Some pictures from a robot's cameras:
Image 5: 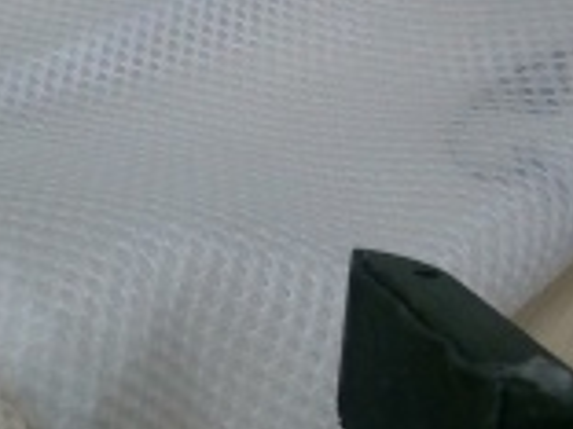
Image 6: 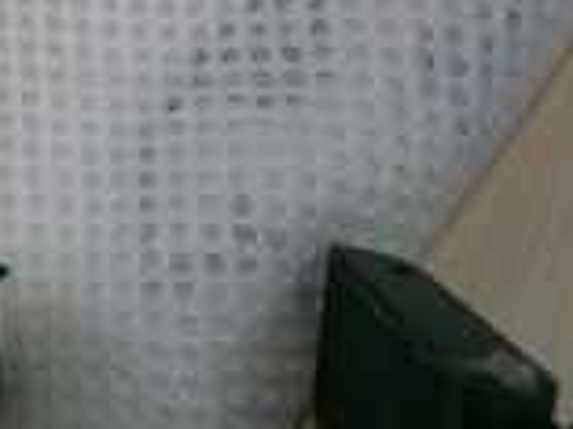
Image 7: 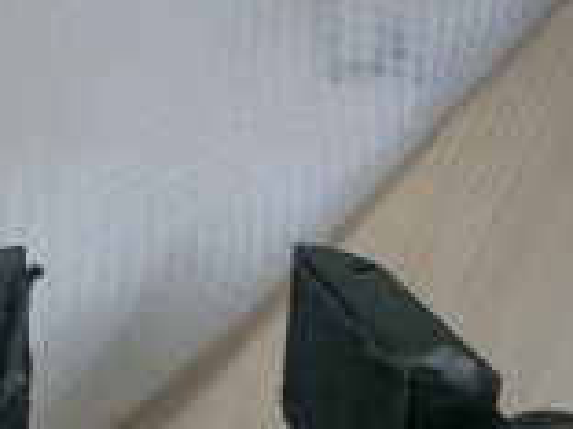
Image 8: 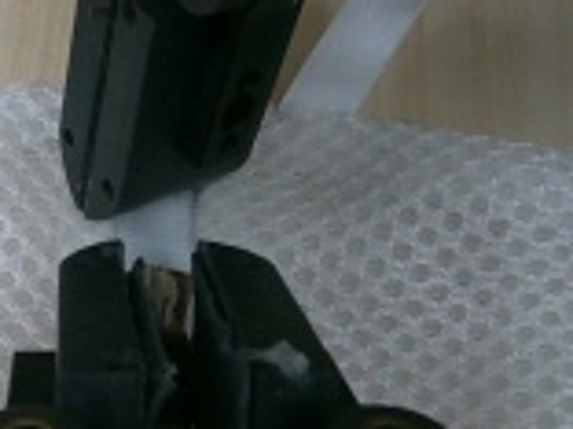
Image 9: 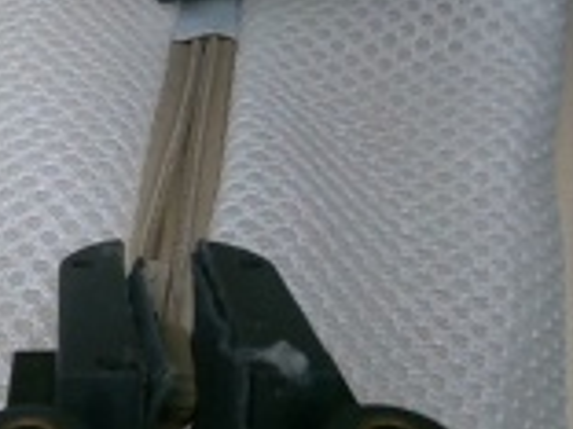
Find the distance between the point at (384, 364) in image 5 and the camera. about 9.2 centimeters
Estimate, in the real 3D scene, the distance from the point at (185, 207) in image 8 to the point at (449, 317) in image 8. about 4.1 centimeters
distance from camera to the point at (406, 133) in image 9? about 16.3 centimeters
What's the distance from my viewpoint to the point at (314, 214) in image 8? about 12.6 centimeters
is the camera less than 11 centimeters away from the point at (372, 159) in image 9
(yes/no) no
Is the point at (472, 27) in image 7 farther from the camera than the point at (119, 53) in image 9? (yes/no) yes
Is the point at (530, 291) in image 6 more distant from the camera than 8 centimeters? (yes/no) yes
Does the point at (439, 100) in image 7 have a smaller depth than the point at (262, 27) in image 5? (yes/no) yes
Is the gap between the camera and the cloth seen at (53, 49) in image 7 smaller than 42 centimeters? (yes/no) yes
